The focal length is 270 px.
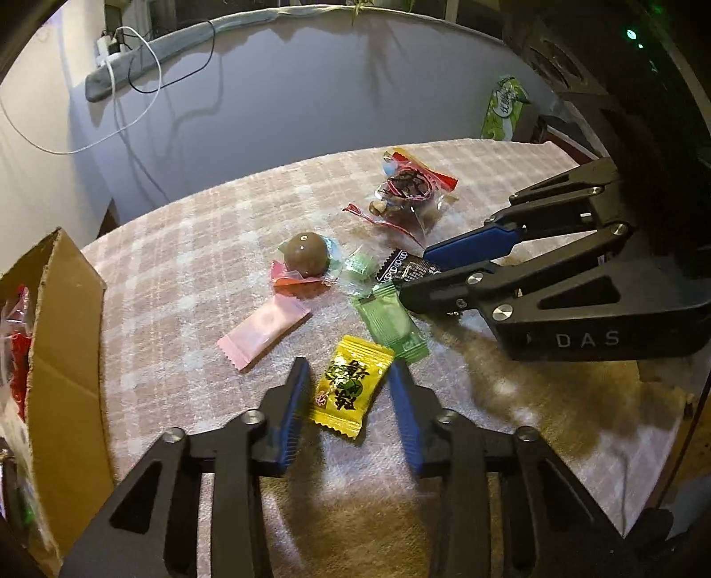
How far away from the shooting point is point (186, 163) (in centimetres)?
47.6

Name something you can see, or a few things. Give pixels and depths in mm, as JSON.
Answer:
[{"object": "black packet", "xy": [402, 267], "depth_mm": 148}, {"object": "pink packet", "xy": [265, 331], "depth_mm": 125}, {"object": "small green sweet", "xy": [358, 265], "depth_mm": 146}, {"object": "yellow candy", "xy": [351, 387], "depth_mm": 111}, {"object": "green packet", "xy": [391, 323], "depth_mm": 129}, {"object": "chocolate ball", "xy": [307, 254], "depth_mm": 142}]

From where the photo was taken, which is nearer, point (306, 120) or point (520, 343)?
point (520, 343)

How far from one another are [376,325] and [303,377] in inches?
1.70

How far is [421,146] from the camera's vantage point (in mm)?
242

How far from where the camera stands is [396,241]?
0.535ft

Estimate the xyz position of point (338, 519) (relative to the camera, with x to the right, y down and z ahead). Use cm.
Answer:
(-0.5, 9.0, 8.2)

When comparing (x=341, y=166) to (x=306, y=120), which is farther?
(x=306, y=120)

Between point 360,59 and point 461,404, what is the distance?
65.5 cm

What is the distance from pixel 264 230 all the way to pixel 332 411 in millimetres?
120

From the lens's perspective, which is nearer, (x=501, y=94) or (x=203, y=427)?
(x=203, y=427)

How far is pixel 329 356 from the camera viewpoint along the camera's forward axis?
12.4 cm

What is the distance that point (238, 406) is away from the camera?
0.108 m

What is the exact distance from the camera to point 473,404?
111 millimetres

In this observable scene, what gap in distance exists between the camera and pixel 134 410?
9.9 centimetres

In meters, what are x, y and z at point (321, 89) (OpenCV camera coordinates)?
(-0.064, -0.447, 0.474)

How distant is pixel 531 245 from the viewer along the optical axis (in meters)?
0.169

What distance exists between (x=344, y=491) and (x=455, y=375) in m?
0.073
